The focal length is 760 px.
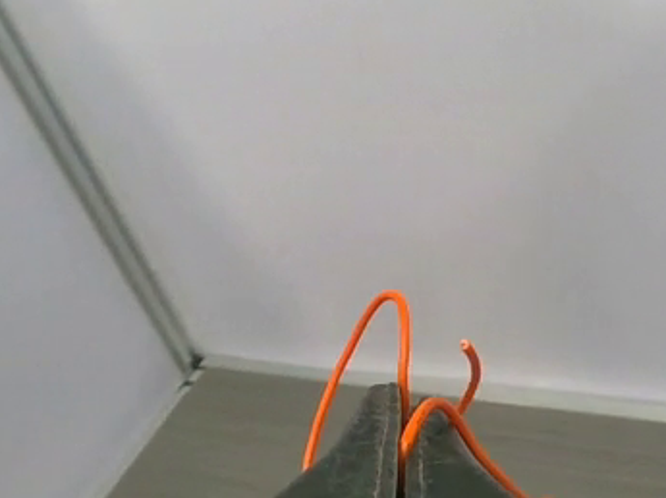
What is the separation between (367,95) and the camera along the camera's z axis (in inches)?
27.25

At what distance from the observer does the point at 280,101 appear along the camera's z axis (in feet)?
2.43

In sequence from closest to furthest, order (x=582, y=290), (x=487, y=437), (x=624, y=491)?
(x=624, y=491) → (x=582, y=290) → (x=487, y=437)

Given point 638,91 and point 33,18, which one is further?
point 33,18

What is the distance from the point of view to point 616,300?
70.3cm

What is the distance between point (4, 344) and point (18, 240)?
0.11 metres

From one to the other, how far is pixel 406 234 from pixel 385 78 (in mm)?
168

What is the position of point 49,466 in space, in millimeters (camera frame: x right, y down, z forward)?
(-325, 251, 886)

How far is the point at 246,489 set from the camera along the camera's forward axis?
81.4 cm

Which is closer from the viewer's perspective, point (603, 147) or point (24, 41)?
point (603, 147)

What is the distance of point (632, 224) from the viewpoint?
648 millimetres

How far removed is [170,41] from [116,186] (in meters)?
0.23

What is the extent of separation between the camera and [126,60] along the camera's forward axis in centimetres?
79.7

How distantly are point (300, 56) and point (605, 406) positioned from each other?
0.46 meters

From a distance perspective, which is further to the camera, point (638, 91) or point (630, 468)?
point (630, 468)

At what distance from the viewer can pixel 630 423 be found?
28.50 inches

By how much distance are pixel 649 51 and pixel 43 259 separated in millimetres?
664

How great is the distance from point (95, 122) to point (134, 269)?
0.19 meters

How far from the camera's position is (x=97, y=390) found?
94.4 cm

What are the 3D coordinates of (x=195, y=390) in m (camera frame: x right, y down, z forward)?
(-0.174, 0.183, 0.980)

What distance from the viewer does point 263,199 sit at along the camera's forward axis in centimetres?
83.1

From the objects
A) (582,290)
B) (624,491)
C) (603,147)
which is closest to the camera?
(603,147)

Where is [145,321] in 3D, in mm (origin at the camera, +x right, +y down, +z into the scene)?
(-240, 96, 1006)
